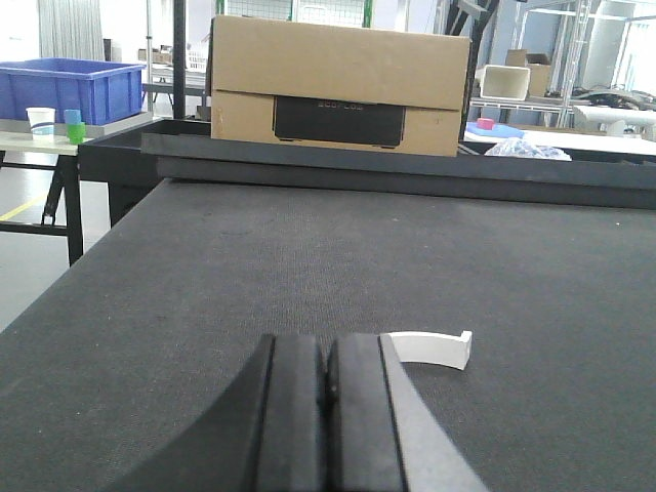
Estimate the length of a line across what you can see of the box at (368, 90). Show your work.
Real size ≈ 47.7 cm
Edge pixels: (213, 76), (463, 99)
Size in the image = √((463 - 213)² + (99 - 76)²) = 251 px
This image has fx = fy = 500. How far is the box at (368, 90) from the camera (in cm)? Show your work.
Depth = focal length · real size / size in the image = 500 · 47.7 / 251 = 95.0 cm
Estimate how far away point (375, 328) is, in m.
0.47
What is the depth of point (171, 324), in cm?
46.4
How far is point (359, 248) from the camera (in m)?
0.67
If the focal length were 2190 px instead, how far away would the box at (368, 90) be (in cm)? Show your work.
Depth = focal length · real size / size in the image = 2190 · 47.7 / 251 = 416.2 cm
